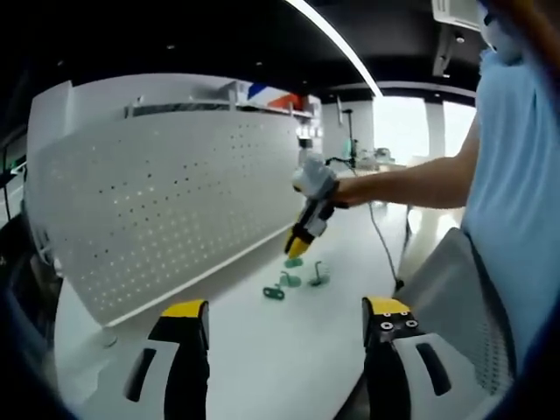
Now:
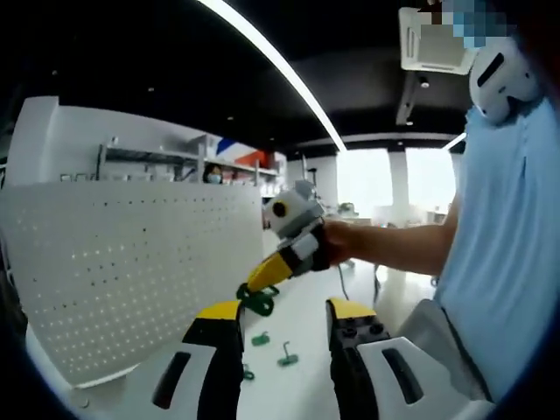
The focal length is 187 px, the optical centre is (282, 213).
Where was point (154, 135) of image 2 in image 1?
[181, 87]
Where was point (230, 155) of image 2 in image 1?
[262, 98]
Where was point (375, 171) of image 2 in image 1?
[412, 119]
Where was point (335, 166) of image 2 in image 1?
[371, 111]
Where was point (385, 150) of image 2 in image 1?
[422, 99]
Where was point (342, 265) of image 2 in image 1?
[376, 202]
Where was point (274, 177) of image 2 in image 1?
[309, 119]
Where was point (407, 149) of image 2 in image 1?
[444, 101]
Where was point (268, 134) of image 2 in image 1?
[300, 77]
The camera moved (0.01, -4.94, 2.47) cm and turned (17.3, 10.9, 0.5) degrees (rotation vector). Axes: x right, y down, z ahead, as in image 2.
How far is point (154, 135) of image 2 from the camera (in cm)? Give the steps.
Same point in image 1: (181, 87)
Lens distortion: too large to triangulate
Depth ≈ 225.2 cm
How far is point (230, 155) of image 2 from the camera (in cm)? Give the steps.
Same point in image 1: (262, 98)
Lens distortion: too large to triangulate
Depth ≈ 388.3 cm
